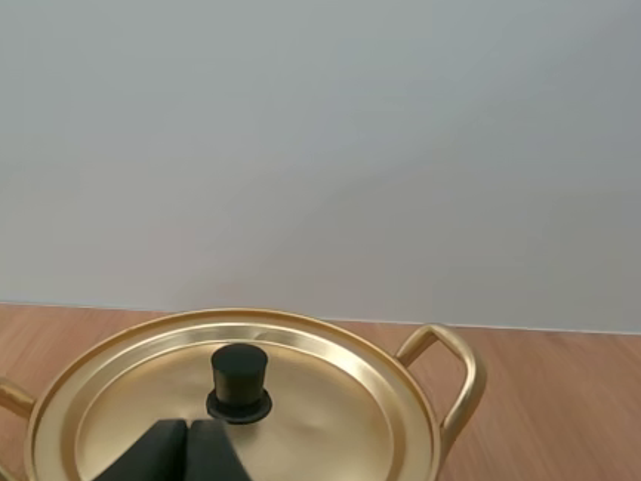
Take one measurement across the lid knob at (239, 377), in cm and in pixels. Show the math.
True size: about 3.1 cm
Endpoints: (239, 344), (239, 424)
Size in pixels = 424 - 344 = 80 px
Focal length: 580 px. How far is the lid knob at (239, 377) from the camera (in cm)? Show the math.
Distance from the camera = focal length * true size / size in pixels = 580 * 3.1 / 80 = 22.5 cm
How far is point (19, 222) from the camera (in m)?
0.423
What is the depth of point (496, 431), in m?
0.335
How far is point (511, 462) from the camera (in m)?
0.313
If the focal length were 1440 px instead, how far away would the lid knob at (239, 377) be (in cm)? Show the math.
Distance from the camera = focal length * true size / size in pixels = 1440 * 3.1 / 80 = 55.8 cm
